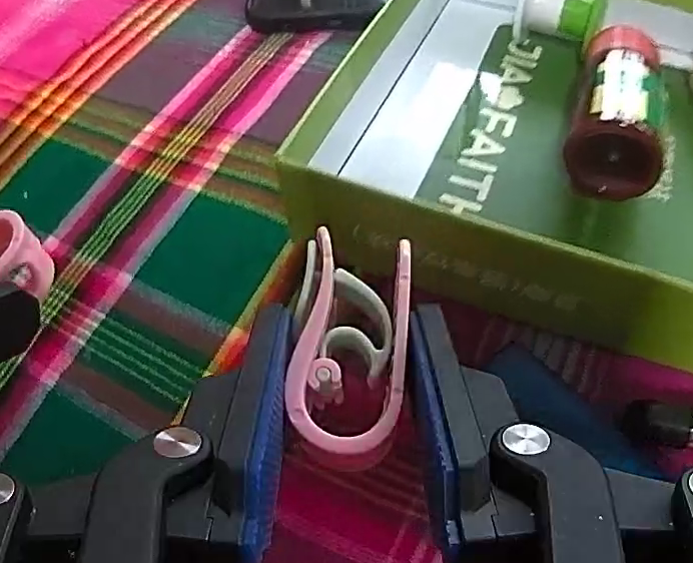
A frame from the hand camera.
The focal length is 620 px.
**Question:** whether the point at x=265, y=422 is farther from the viewer than the point at x=193, y=241
**Answer:** No.

**Question:** How much distance separates the camera from the point at x=369, y=448, in cm? No need to be exact. Digits only.
**Answer:** 11

**Question:** quick q: the point at x=542, y=207 under 30 cm from the cam?
**Answer:** Yes.

**Question:** What depth would a depth sensor at the camera report for the point at x=240, y=156, in cm? No need to be exact. Digits only.
**Answer:** 20

**Question:** Find the distance between the point at x=155, y=147 and the camera. I need it in cm. No need to be exact. Digits only.
**Answer:** 21

**Question:** Compute the norm of the vector from the point at x=240, y=156 to the point at x=155, y=147. I need it in cm. No need to be exact. Digits only.
**Answer:** 3

**Question:** For this image, is the point at x=352, y=421 less than 30 cm away from the camera?
**Answer:** Yes.

